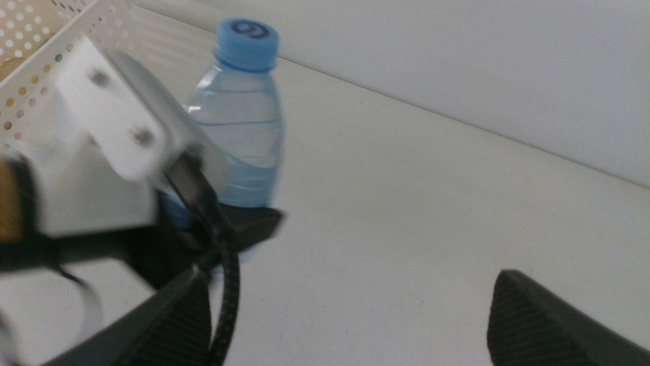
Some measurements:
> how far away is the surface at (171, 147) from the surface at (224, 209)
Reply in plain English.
distance from the surface at (224, 209) to the surface at (171, 147) is roughly 6.7 centimeters
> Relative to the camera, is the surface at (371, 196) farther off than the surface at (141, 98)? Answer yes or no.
Yes
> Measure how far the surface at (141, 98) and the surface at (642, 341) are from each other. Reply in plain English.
The surface at (642, 341) lies at a distance from the surface at (141, 98) of about 43.4 centimeters.
